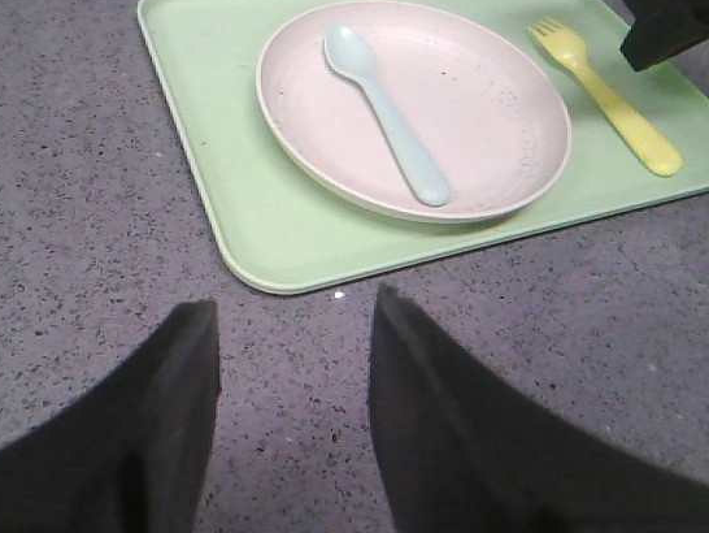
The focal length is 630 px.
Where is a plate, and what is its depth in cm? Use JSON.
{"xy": [477, 100], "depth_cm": 43.4}
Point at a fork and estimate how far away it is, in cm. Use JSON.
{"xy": [560, 39], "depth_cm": 50.2}
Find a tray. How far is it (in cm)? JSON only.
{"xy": [288, 234], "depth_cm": 34.6}
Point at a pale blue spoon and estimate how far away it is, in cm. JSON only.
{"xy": [349, 57], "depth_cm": 43.3}
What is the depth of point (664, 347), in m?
0.34
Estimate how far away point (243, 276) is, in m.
0.31
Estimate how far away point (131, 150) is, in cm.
37.3
